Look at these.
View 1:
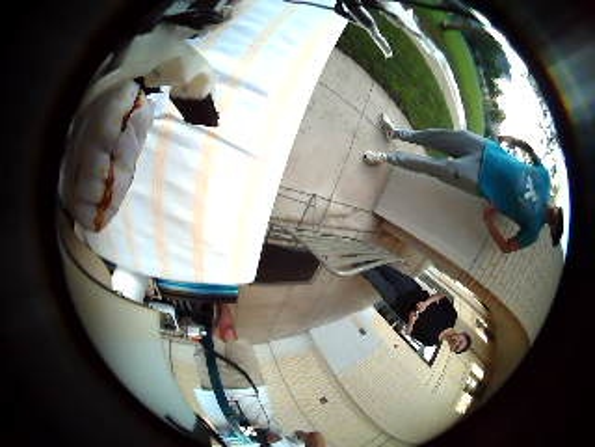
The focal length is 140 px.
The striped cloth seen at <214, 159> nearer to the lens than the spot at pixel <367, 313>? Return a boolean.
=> true
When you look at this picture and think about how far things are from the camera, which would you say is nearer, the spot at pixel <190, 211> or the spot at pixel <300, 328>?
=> the spot at pixel <190, 211>
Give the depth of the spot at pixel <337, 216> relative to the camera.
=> 1.306 m
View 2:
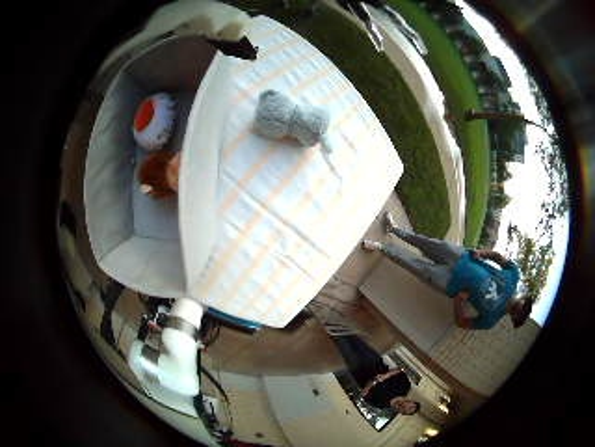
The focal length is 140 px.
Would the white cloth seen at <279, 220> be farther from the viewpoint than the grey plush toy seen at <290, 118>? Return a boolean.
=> true
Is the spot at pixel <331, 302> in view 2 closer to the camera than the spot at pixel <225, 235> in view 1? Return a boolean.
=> false
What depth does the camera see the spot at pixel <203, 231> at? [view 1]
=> 0.164 m
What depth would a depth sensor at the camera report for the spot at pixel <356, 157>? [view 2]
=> 0.354 m
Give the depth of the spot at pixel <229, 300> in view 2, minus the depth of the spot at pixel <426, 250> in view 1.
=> -0.737 m
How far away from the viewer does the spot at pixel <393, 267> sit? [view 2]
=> 1.456 m
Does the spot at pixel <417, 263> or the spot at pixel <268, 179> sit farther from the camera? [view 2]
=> the spot at pixel <417, 263>
